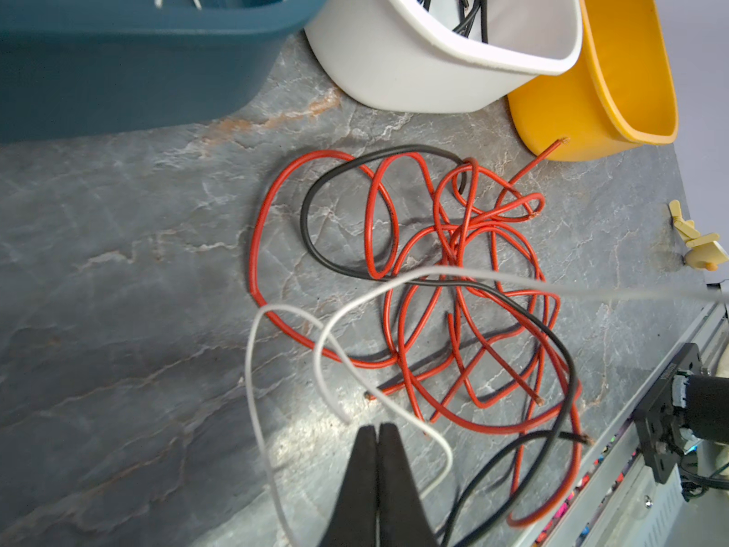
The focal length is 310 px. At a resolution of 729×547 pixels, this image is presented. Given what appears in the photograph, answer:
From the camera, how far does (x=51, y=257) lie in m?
0.102

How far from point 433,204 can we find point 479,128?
0.098 meters

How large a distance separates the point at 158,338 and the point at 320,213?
0.269 feet

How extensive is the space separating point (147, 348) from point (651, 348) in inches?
17.87

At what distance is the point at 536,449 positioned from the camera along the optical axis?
212 millimetres

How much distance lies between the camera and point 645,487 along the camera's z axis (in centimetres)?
28.3

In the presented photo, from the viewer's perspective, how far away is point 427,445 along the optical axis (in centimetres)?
16.7

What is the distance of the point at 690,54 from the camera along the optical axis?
448 mm

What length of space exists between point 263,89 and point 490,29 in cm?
17.3

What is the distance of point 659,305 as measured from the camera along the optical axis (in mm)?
359

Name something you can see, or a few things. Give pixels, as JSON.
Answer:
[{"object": "black cable", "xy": [303, 215]}, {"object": "white cable", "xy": [249, 365]}]

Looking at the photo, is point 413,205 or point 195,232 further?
point 413,205

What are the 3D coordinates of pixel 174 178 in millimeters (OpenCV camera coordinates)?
(-74, -35, 121)

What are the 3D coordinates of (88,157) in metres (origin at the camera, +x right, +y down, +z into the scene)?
(-0.096, -0.038, 0.109)

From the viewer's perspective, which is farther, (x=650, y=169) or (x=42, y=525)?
(x=650, y=169)

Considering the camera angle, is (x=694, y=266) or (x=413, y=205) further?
(x=694, y=266)

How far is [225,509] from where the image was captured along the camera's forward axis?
0.386ft

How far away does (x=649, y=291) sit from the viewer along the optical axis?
327mm
